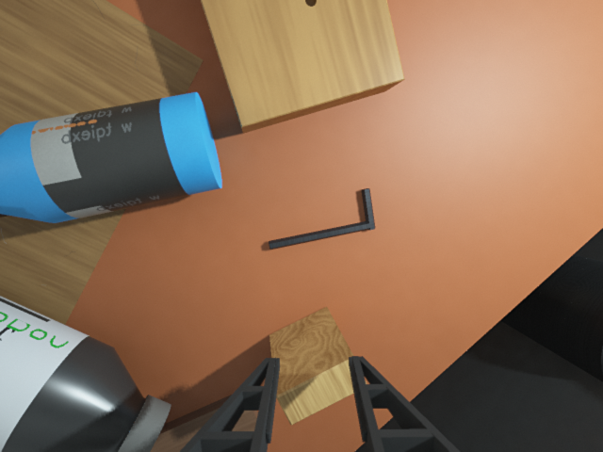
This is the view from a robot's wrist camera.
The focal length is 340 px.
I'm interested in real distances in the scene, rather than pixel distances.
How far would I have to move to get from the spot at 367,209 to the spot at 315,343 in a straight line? 8.0 cm
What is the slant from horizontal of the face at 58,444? 30°
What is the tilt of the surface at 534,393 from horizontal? 90°
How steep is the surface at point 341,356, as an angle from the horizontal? 90°
